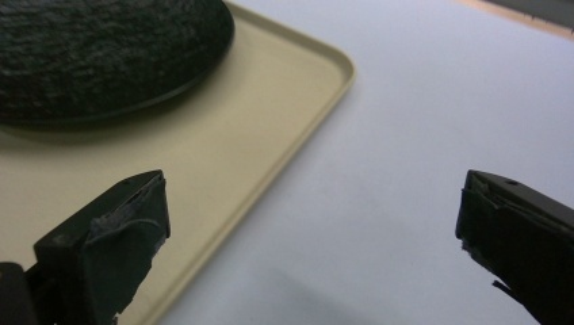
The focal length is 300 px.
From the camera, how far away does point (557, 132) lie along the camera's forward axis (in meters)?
0.249

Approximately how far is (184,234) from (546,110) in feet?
1.058

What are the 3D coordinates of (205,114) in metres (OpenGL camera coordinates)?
(-0.057, 0.033, -0.205)

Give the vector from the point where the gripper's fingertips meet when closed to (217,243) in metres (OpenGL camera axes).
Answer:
(-0.044, -0.034, -0.035)

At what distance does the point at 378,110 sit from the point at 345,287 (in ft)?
0.462

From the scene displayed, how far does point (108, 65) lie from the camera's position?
0.689ft

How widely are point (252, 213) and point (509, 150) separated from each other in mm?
204

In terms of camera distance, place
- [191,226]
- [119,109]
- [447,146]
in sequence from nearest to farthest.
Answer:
[191,226]
[119,109]
[447,146]

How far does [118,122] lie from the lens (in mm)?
191

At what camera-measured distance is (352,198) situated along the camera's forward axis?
0.179 m

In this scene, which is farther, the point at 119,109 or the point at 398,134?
the point at 398,134

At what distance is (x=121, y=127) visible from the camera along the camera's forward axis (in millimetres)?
189

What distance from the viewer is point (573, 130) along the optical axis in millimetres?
253

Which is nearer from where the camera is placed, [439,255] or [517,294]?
[517,294]

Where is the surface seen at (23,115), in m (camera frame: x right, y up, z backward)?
(-0.151, 0.027, -0.168)

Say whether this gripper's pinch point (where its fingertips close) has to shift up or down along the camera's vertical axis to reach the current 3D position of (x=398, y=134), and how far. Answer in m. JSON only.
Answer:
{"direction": "up", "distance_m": 0.027}

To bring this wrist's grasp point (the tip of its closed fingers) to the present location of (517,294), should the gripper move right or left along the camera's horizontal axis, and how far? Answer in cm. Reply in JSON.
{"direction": "right", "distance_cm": 4.7}

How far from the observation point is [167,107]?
20.5cm

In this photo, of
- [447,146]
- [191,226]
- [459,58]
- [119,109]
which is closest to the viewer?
[191,226]

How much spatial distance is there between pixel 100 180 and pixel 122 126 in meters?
0.042

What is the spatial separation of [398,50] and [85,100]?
27.3 centimetres

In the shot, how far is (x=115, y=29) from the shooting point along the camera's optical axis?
23.9cm

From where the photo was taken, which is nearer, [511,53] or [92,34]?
[92,34]

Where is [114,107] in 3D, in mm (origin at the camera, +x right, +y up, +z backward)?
(-106, 34, -181)

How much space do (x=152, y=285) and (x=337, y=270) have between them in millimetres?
91

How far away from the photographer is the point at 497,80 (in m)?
0.285

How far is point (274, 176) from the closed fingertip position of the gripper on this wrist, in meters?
0.063
